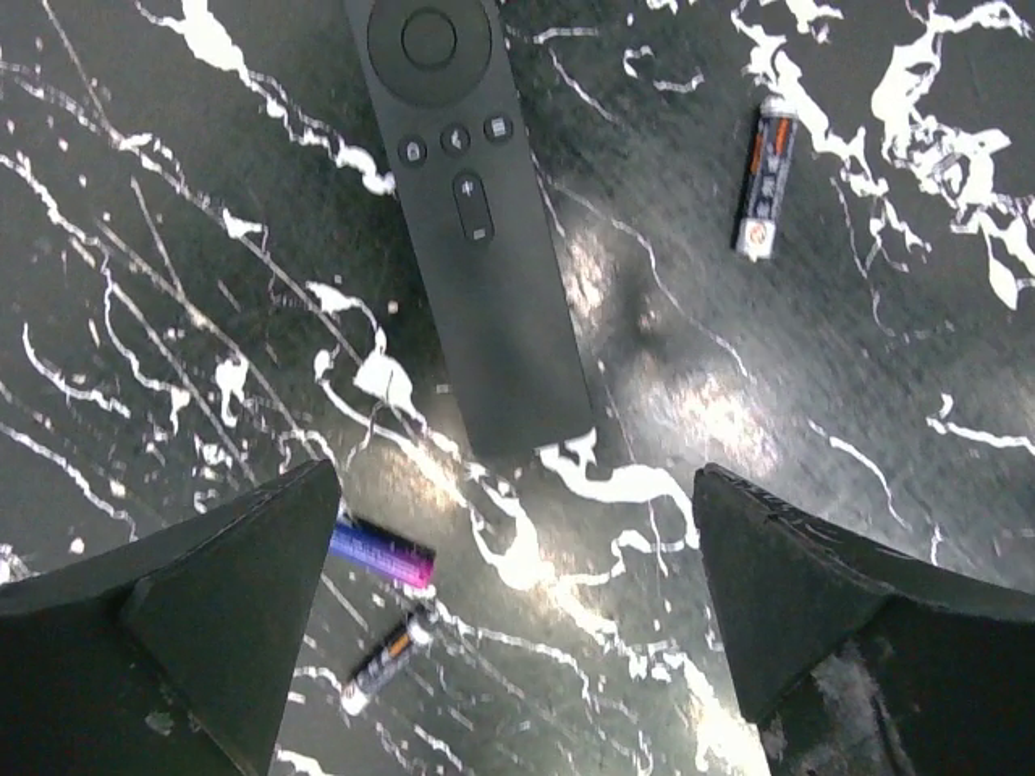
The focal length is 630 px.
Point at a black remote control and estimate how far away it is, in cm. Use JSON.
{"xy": [477, 227], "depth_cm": 17.4}
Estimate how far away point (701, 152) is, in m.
0.181
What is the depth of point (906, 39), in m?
0.173
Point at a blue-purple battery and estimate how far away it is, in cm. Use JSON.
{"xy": [384, 555], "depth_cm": 20.4}
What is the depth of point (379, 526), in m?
0.210
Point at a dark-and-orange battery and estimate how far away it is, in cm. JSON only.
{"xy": [764, 159], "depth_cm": 17.4}
